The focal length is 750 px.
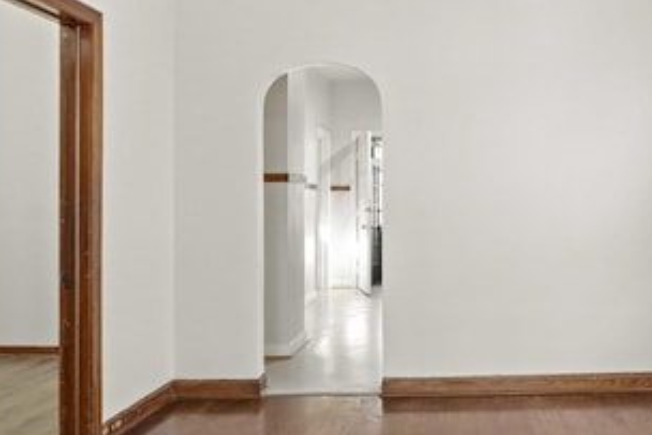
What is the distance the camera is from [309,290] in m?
8.03

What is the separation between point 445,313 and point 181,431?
160 centimetres

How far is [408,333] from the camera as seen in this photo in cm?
457

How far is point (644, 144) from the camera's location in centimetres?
433

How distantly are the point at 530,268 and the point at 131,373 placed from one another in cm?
232

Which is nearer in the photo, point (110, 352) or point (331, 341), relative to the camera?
point (110, 352)

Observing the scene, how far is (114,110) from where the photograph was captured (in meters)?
4.08

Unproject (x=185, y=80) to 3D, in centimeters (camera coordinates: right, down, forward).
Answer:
(-83, -84, 479)

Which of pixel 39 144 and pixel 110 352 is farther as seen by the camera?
pixel 39 144

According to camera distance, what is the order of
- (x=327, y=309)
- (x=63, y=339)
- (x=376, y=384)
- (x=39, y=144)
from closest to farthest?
(x=63, y=339) < (x=376, y=384) < (x=39, y=144) < (x=327, y=309)

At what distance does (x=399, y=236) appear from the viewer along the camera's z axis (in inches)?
180

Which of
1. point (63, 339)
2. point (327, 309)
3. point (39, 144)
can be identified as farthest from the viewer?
point (327, 309)

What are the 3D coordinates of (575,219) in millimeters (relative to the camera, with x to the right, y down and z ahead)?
(1521, 16, 4400)

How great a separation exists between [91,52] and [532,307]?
2790 mm

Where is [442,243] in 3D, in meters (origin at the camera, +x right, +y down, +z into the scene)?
(0.72, 0.16, 4.53)

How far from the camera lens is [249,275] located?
4.76 m

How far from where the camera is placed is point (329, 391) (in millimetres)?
4777

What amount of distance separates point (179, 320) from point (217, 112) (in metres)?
1.29

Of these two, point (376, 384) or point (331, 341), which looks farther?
point (331, 341)

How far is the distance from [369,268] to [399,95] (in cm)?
528

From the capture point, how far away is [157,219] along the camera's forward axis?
4.59 m

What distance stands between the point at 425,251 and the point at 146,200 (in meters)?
1.62

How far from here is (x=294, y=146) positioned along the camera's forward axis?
5.88m
